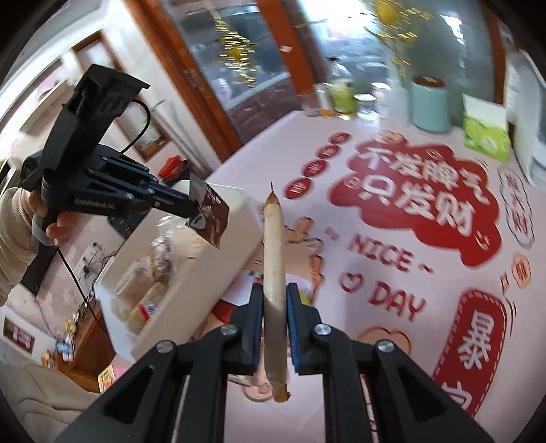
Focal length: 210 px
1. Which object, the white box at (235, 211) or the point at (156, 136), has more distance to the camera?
The point at (156, 136).
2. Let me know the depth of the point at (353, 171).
About 37.1 cm.
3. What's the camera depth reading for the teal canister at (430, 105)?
About 30.9 cm.
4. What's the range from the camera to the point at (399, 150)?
About 36.2 cm.
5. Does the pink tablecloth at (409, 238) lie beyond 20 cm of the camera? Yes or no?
Yes.
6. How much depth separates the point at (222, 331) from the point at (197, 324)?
About 19.7 cm.
